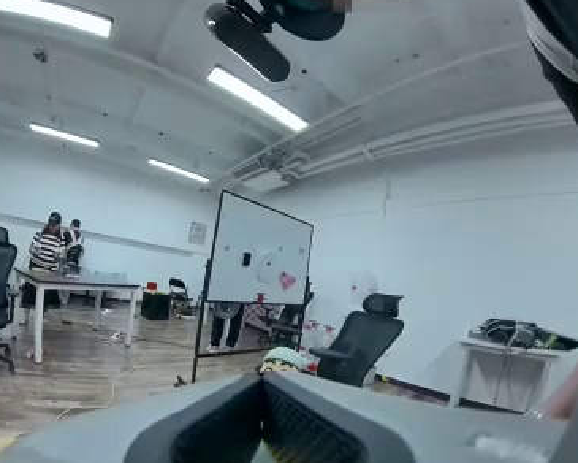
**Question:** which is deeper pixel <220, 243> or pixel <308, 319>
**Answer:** Pixel <308, 319>

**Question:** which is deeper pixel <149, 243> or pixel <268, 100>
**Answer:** Pixel <149, 243>

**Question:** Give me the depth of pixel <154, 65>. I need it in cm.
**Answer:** 229 cm

